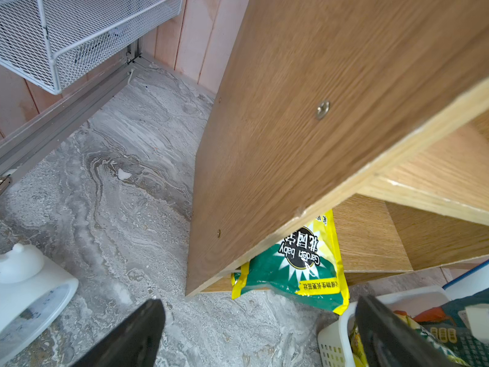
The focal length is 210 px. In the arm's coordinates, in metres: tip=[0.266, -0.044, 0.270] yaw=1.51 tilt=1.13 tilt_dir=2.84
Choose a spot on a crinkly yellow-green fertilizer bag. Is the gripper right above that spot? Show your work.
Crinkly yellow-green fertilizer bag: at (299, 268)
Going straight down, the gripper lands at: (175, 328)
Error right in the image ≈ 0.072 m
Error up in the image ≈ 0.038 m
Image right, in the arm's axes = (cos(yaw), sin(yaw)) = (cos(1.51), sin(1.51)) = (0.061, 0.998)
Image up, in the arm's axes = (-sin(yaw), cos(yaw)) = (-0.998, 0.061)
Move = error right * image right + error up * image up = 0.072 * (0.061, 0.998) + 0.038 * (-0.998, 0.061) = (-0.034, 0.074) m
Target = tip + move = (0.266, -0.044) + (-0.034, 0.074) = (0.232, 0.030) m
Length of the move = sqrt((-0.034)^2 + 0.074^2) = 0.081 m
Lined up (within 0.02 m)? 0.081 >= 0.02, so no
